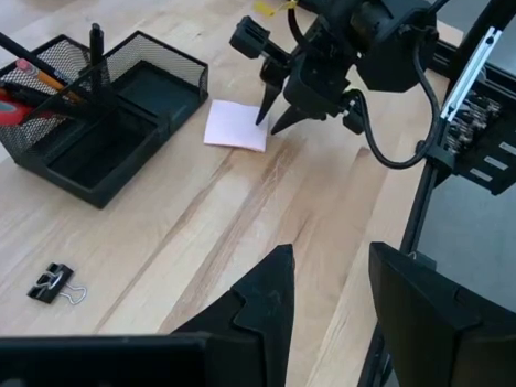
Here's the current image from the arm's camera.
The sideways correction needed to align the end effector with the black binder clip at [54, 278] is 22 centimeters to the left.
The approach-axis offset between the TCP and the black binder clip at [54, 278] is 16 centimeters.
